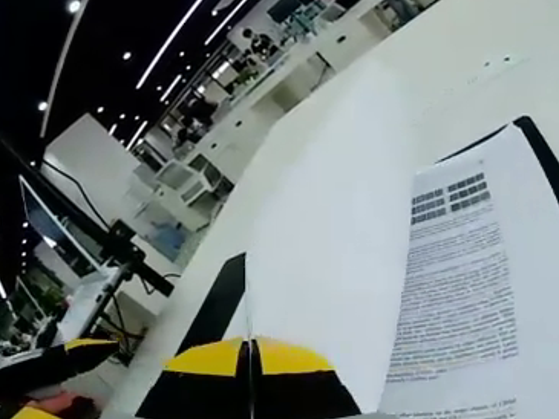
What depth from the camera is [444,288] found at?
0.195 meters

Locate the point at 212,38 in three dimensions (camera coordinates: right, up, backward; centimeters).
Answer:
(-119.3, 320.5, -537.9)

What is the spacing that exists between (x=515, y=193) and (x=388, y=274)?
0.121 metres

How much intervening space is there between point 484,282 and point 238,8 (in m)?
6.373

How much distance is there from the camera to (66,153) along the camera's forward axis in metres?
3.930

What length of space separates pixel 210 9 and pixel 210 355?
252.76 inches

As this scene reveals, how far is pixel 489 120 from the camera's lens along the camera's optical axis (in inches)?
10.97

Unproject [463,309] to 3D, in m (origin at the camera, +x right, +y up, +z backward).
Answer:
(0.116, -0.062, -0.172)

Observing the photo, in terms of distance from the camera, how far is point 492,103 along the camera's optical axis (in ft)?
0.951

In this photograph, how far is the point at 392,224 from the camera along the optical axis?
286 mm

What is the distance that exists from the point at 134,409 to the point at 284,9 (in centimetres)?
583.1

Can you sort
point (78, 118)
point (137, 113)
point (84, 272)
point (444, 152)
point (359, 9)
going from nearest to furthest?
point (444, 152)
point (84, 272)
point (359, 9)
point (78, 118)
point (137, 113)

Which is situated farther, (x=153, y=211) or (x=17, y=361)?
(x=153, y=211)

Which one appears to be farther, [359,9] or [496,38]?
[359,9]

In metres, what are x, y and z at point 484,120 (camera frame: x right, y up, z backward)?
(0.220, 0.092, -0.285)

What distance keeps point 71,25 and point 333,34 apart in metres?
2.535

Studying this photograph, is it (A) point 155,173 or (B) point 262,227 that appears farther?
(A) point 155,173

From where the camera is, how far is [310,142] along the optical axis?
0.685m

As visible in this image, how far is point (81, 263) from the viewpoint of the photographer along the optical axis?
0.567m

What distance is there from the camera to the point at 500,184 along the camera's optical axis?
0.213m

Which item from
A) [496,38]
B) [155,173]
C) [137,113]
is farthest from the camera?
[137,113]

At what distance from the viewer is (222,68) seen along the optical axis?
5248 millimetres

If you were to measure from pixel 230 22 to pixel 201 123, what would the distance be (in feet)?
7.253
